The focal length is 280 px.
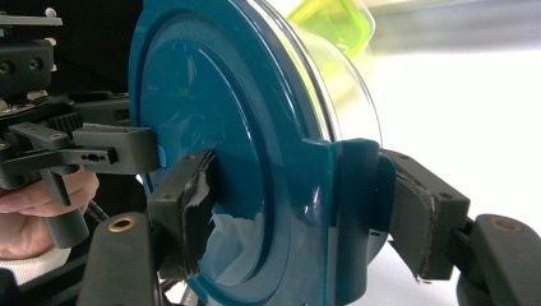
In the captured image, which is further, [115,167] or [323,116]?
[115,167]

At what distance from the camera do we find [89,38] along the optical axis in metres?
0.997

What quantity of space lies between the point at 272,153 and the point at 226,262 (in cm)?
5.6

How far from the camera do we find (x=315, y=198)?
7.0 centimetres

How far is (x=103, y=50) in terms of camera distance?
1035 millimetres

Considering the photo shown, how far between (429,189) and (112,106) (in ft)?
0.652

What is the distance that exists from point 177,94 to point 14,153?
3.83 inches

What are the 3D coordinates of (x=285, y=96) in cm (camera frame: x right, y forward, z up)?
(0.4, 7.2, 1.5)

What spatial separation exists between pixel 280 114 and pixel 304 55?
0.79 inches

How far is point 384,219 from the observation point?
86mm

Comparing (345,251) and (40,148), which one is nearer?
(345,251)

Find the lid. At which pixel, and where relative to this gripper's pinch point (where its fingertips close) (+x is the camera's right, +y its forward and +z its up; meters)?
(211, 101), offset (-0.029, -0.018, 0.026)

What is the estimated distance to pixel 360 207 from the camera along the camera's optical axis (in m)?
0.072

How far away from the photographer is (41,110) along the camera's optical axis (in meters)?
0.175

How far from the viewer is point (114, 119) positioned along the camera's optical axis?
19.7cm

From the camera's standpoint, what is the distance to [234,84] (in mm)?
85

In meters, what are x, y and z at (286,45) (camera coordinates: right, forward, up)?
(0.005, 0.076, 0.030)
